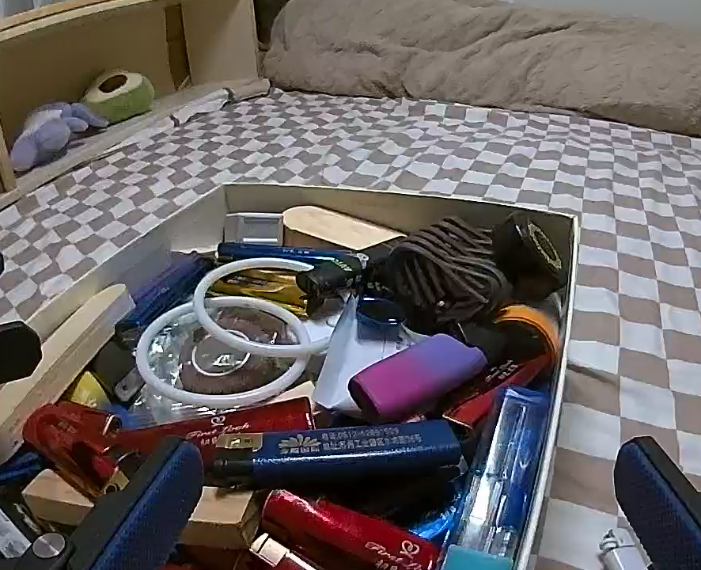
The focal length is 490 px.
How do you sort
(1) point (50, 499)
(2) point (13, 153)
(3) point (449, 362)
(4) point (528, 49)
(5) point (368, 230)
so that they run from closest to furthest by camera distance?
1. (1) point (50, 499)
2. (3) point (449, 362)
3. (5) point (368, 230)
4. (2) point (13, 153)
5. (4) point (528, 49)

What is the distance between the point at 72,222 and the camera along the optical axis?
58.8 cm

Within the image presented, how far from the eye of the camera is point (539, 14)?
909mm

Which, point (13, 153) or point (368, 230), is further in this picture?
point (13, 153)

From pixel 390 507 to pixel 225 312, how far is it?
135 millimetres

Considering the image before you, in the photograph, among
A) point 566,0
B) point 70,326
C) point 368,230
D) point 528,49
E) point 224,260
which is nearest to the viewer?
point 70,326

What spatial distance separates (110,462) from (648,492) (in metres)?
0.164

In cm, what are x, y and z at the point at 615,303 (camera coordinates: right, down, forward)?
(22.0, 1.5, 36.4)

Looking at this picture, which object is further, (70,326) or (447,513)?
(70,326)

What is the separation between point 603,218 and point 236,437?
47.7 cm

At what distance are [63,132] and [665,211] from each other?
3.163 ft

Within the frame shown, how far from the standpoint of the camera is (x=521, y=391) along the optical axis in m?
0.167

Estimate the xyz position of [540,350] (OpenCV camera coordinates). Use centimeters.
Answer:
(9.2, 3.2, 22.2)

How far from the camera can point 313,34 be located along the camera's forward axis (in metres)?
1.038

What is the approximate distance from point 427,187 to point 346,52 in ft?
1.902

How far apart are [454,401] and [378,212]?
0.551 ft

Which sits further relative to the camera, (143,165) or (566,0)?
(566,0)

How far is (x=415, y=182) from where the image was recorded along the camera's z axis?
2.010 feet

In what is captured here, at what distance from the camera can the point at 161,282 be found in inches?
11.86

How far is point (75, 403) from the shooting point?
0.197 meters

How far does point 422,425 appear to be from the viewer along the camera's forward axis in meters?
0.162

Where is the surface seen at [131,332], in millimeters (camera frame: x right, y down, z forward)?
(-119, 24, 244)

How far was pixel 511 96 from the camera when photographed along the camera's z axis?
892 mm
